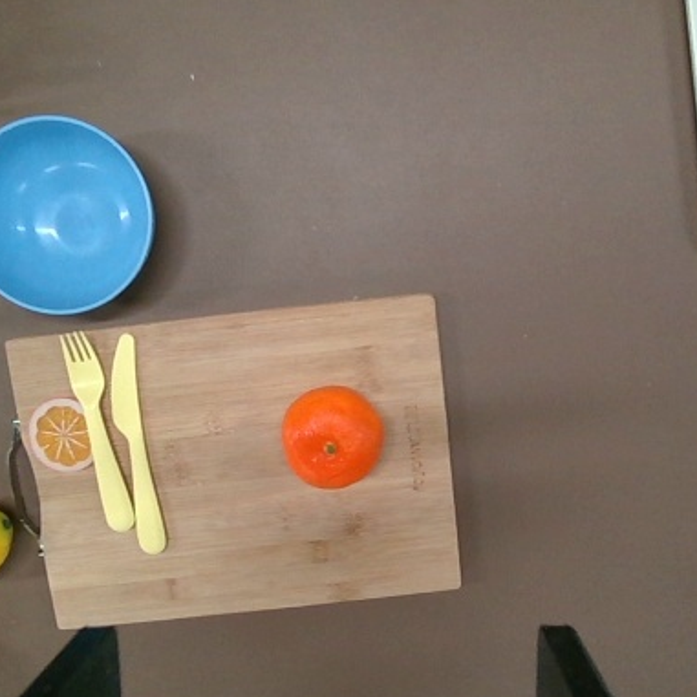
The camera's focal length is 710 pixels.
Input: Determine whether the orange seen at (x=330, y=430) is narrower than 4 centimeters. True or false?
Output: false
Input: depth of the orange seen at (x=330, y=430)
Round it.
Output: 49 centimeters
